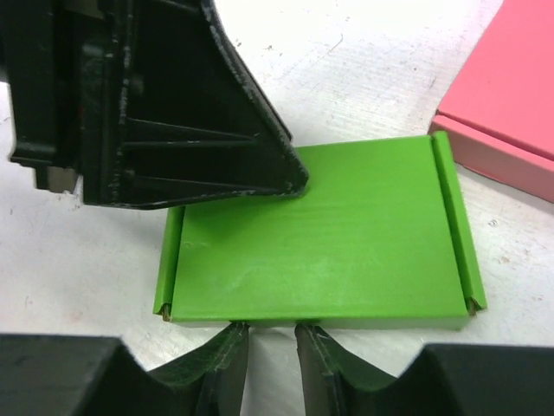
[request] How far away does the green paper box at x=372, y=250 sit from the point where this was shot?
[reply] About 134 millimetres
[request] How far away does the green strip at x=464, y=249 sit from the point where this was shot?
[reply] About 128 millimetres
